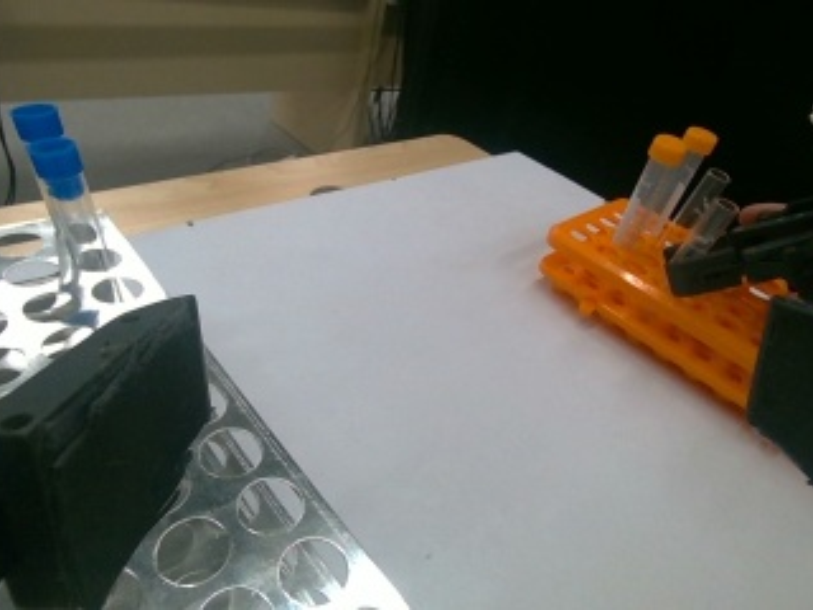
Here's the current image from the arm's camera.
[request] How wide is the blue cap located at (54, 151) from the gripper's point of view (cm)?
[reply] 1.5 cm
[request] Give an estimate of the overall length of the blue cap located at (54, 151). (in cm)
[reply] 2.3 cm
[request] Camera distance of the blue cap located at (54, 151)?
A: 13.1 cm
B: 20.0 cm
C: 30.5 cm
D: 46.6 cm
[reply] B
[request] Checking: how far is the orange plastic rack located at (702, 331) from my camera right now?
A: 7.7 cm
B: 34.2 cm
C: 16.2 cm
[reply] B
